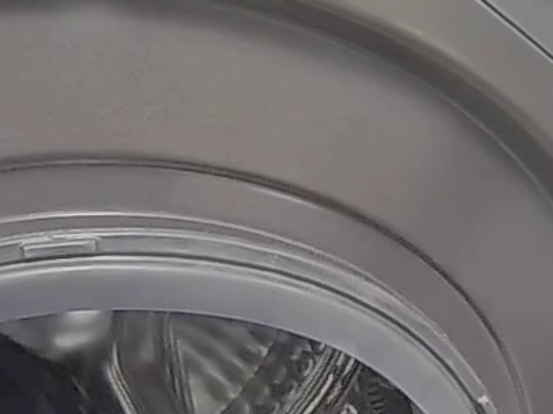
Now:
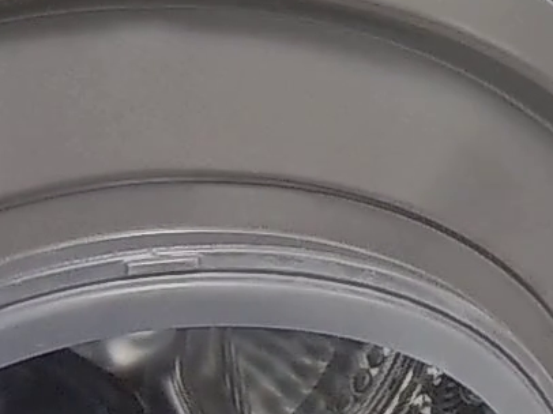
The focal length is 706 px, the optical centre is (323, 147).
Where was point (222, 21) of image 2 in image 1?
[116, 2]
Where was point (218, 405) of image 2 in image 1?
[158, 391]
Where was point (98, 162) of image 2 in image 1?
out of view
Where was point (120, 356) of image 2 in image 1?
[61, 341]
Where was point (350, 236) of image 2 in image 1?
[253, 219]
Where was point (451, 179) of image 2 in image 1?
[356, 162]
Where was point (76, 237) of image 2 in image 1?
out of view
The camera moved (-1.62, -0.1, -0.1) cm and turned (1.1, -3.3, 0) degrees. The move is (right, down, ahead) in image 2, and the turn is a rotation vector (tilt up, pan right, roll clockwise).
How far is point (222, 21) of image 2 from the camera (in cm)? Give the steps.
Match in image 1: (116, 2)
Lens distortion: too large to triangulate
Depth by eye ≈ 17.1 cm
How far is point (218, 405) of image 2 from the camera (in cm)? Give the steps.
Match in image 1: (158, 391)
Lens distortion: too large to triangulate
Depth by eye ≈ 52.4 cm
